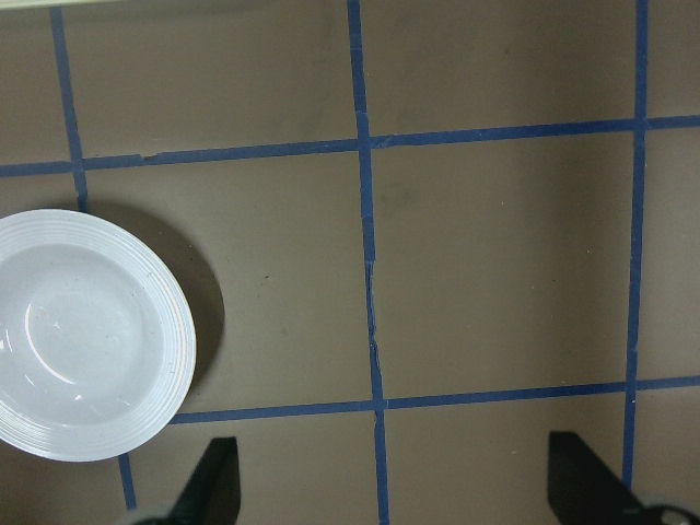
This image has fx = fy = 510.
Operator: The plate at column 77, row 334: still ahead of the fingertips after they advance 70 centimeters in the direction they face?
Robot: No.
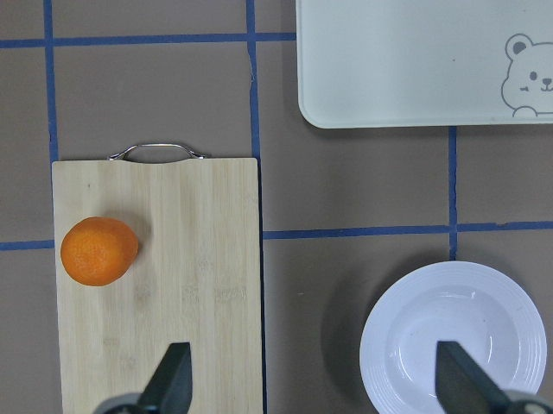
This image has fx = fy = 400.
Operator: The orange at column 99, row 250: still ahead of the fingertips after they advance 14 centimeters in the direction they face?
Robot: Yes.
